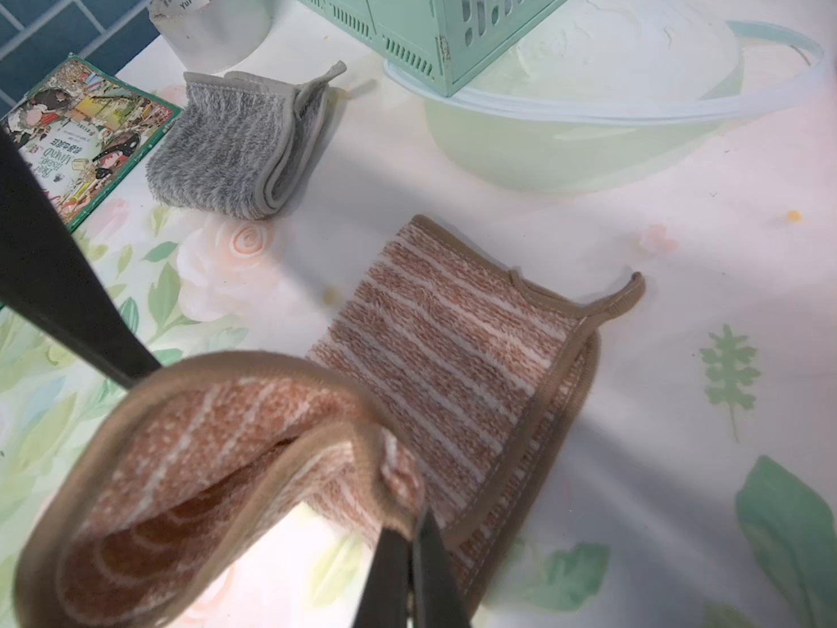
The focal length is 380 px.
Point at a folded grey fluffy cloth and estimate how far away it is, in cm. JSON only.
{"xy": [232, 143], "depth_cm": 28.5}
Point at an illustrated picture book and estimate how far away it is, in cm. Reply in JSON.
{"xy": [87, 132], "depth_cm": 36.9}
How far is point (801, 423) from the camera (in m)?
0.153
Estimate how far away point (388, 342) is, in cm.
20.7
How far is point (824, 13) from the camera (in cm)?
22.9
